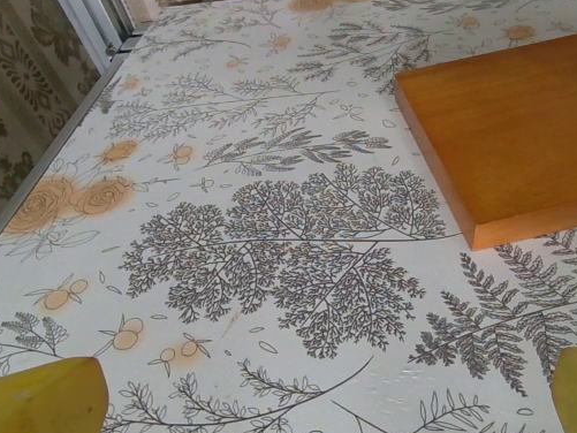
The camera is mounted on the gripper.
**What's the distance to the surface at x=530, y=100 from the camera position, in cm? Answer in a sentence.**
The image puts the surface at x=530, y=100 at a depth of 21.9 cm.

**How far from the camera would you say the surface at x=45, y=422 is, in cm? Answer in a sentence.**
Relative to the camera, the surface at x=45, y=422 sits at a depth of 8.0 cm.

**What's the extra depth of the surface at x=286, y=138 beyond the surface at x=227, y=255, in cm? Answer in a sentence.**
Seen from the camera, the surface at x=286, y=138 lies further off than the surface at x=227, y=255 by about 5.0 cm.

**Check whether the surface at x=221, y=236 lies at a greater depth than the surface at x=203, y=174. Return a boolean.**
False

